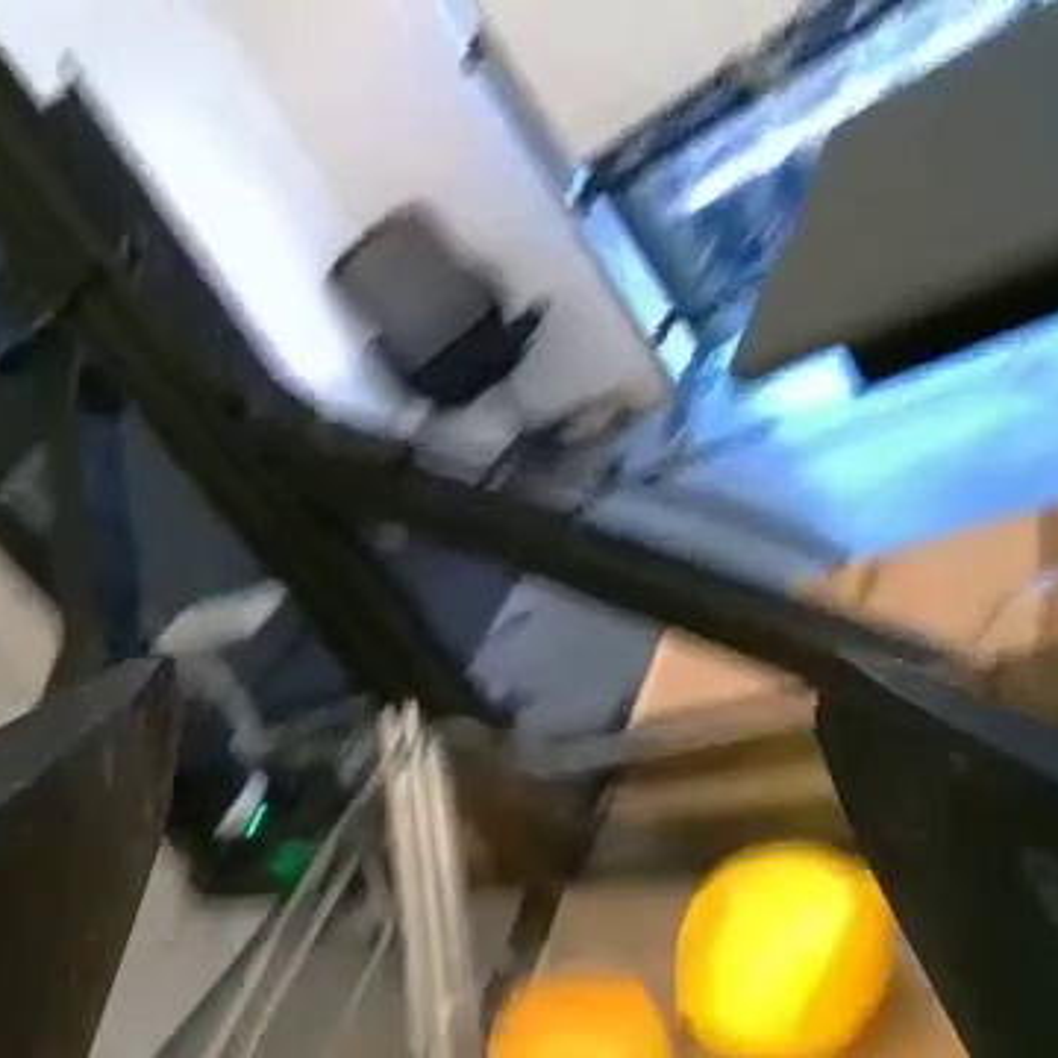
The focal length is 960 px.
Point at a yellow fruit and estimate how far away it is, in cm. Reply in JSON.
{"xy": [574, 1015], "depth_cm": 28.3}
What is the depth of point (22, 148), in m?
0.304
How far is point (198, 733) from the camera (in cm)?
54.7
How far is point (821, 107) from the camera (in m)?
2.558
